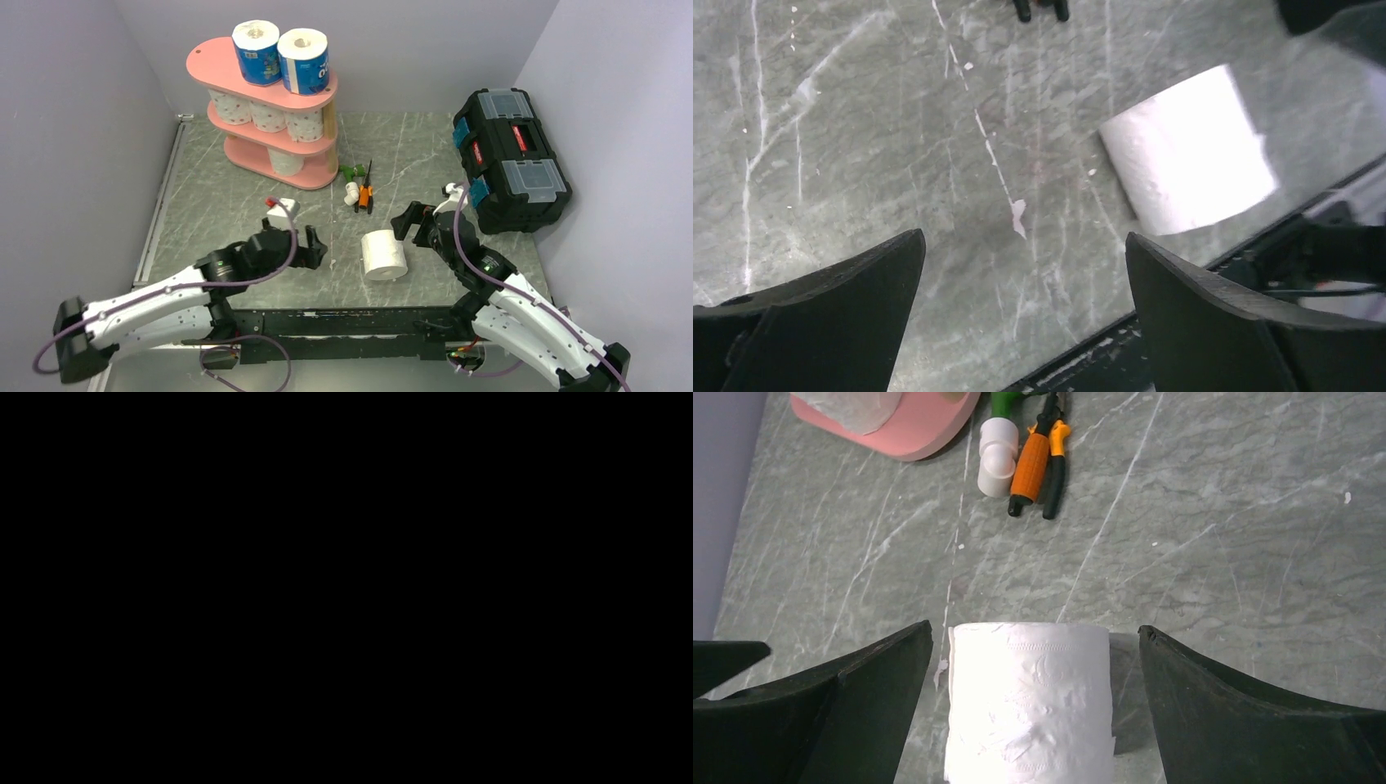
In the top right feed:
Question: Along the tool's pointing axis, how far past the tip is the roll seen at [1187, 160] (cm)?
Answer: Around 9.8 cm to go.

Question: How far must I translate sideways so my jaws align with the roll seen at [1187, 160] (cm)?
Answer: My estimate is 11.0 cm right.

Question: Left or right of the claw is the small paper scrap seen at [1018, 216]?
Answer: Left, that's it.

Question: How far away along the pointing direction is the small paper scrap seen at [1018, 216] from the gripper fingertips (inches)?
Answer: It's 3.7 in.

